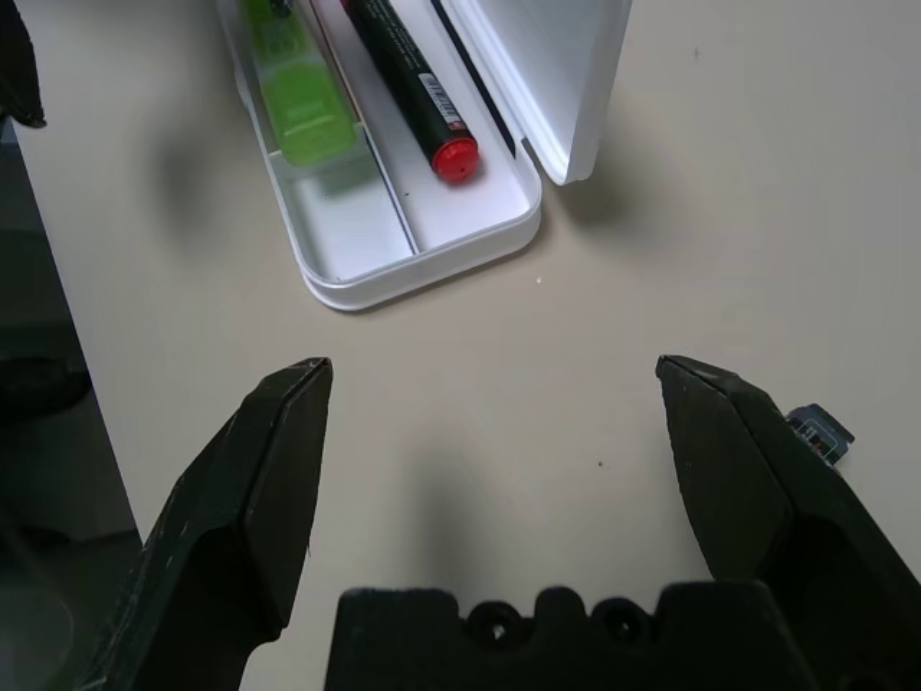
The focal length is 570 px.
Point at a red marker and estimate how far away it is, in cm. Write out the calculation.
Pixel: (409, 85)
Edge pixels: (394, 98), (434, 75)
Span in pixels = √((434 − 394)² + (98 − 75)²) = 46 px
Physical span ≈ 1.7 cm
Distance = focal length × physical span / span in pixels = 570 × 1.7 / 46 = 21.1 cm
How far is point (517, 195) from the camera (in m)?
0.202
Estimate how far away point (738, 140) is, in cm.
21.0
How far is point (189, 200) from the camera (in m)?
0.214
